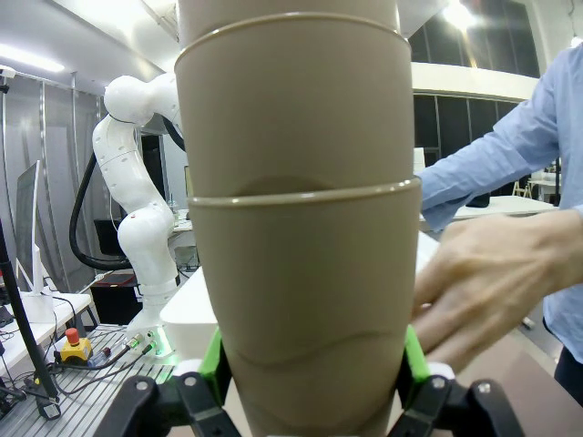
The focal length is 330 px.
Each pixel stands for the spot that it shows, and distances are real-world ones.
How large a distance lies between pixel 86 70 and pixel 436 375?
13.692ft

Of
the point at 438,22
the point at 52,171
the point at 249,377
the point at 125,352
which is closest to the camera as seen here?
the point at 249,377

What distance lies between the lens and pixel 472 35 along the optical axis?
4468 mm

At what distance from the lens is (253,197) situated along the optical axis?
0.075 metres

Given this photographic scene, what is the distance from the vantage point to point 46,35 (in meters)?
1.837

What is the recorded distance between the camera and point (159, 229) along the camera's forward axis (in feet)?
2.396

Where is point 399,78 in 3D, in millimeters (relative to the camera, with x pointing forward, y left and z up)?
(75, -29, 40)

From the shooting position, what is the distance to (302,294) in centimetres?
8.0

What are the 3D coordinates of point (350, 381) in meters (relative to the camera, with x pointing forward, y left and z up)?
(0.092, -0.019, -0.046)

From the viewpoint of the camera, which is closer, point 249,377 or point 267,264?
point 267,264

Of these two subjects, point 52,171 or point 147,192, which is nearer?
point 147,192

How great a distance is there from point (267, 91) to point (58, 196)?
4.155 m

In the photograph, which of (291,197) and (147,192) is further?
(147,192)

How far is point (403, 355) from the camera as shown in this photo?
0.113m

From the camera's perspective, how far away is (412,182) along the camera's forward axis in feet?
0.273

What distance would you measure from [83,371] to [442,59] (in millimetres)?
6212

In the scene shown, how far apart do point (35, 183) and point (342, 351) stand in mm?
936

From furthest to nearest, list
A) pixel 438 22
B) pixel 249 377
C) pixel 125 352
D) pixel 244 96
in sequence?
pixel 438 22 > pixel 125 352 > pixel 249 377 > pixel 244 96

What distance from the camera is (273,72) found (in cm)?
6.6

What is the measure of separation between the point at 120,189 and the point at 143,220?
112 millimetres

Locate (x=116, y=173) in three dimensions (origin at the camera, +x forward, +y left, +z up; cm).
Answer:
(70.8, 42.1, 14.3)

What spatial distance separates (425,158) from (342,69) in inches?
243.40

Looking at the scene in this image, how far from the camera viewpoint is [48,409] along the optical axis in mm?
500
